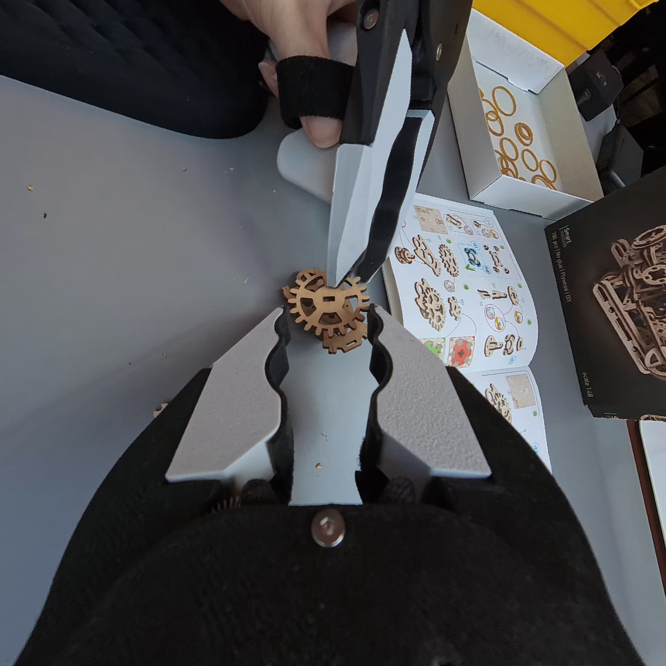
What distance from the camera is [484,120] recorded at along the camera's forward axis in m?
0.242

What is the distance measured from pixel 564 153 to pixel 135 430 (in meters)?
0.494

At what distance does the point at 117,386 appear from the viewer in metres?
0.130

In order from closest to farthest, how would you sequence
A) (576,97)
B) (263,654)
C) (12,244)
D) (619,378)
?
1. (263,654)
2. (12,244)
3. (619,378)
4. (576,97)

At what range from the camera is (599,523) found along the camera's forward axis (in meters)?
0.243

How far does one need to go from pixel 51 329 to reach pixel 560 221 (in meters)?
0.414

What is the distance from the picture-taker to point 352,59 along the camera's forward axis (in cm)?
13.8

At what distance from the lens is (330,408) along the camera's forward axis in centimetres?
16.9

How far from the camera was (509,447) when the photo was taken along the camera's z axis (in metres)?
0.068

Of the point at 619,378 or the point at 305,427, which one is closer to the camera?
the point at 305,427

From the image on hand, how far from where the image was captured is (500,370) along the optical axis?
9.17 inches

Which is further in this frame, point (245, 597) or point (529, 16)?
point (529, 16)

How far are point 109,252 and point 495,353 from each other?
260 millimetres

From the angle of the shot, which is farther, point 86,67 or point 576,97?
point 576,97

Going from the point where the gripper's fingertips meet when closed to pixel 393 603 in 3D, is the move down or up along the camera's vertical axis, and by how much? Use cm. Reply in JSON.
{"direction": "down", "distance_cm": 5.4}

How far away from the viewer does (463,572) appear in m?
0.045

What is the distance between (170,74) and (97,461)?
0.199 meters

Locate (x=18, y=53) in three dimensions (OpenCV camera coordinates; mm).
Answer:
(-147, -130, 130)

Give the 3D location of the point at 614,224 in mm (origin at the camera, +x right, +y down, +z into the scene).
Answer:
(251, -97, 250)

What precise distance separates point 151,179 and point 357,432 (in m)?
0.187

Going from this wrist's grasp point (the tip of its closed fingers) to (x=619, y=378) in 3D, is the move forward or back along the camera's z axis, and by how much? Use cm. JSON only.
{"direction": "forward", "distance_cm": 9.2}

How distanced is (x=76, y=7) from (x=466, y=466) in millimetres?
260

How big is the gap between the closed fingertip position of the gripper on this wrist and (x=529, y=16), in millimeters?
389

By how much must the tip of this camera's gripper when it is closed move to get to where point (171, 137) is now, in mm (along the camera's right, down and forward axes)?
(-93, -101, 10)

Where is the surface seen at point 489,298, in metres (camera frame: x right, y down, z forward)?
(0.124, -0.027, 0.222)

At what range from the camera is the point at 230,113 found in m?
0.168

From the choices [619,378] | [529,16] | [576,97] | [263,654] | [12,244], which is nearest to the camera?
[263,654]
